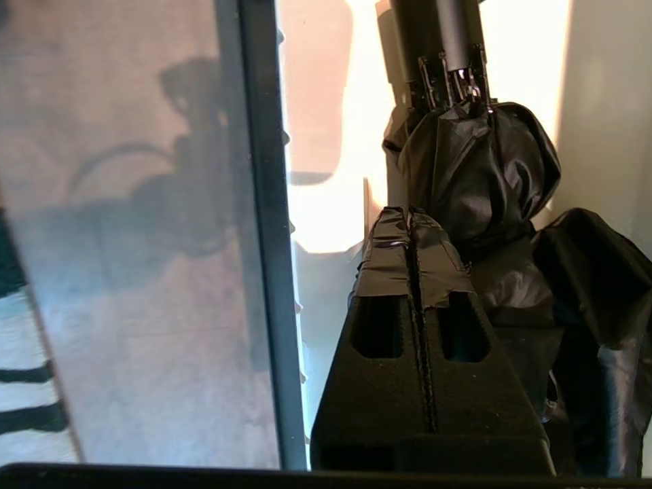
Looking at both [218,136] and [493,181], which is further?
[218,136]

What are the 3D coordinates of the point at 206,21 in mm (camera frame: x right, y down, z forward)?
(-122, -230, 458)

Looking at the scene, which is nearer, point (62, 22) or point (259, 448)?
point (62, 22)

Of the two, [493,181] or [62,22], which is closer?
[493,181]

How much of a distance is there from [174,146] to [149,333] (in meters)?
0.233

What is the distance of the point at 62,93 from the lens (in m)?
0.469

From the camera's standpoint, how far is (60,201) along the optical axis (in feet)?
1.641

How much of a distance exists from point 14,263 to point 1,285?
3.1cm

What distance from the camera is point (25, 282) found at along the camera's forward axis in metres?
0.522

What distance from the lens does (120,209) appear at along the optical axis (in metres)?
0.509

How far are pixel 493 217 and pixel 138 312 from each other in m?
0.492

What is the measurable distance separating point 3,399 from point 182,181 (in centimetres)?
35.0

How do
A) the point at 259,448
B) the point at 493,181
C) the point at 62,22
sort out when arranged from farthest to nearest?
the point at 259,448 → the point at 62,22 → the point at 493,181

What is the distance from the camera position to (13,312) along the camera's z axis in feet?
1.726

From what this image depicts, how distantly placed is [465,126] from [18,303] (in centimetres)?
55.4

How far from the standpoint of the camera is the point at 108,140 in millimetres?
487

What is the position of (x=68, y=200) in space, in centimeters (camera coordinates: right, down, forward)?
(-28.1, -4.9, 50.1)

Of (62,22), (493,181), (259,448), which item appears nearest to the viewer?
(493,181)

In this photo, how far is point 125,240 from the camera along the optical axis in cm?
52.0

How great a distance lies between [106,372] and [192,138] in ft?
1.032

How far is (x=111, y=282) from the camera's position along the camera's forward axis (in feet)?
1.751

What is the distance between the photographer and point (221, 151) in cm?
50.0

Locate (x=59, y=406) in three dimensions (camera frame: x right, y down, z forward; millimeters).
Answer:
(-333, 203, 572)
